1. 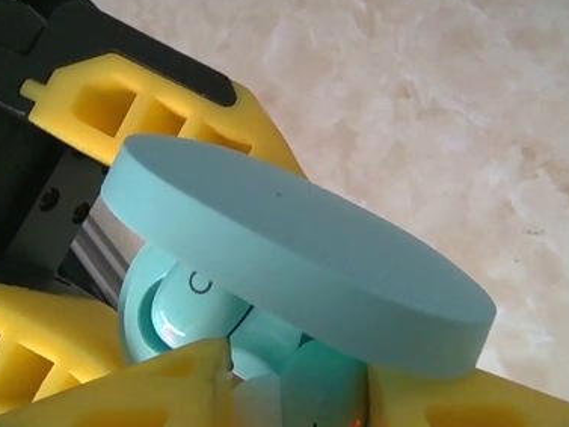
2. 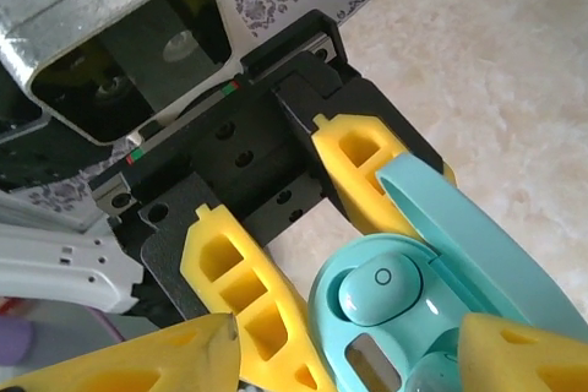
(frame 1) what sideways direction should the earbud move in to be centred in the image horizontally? right
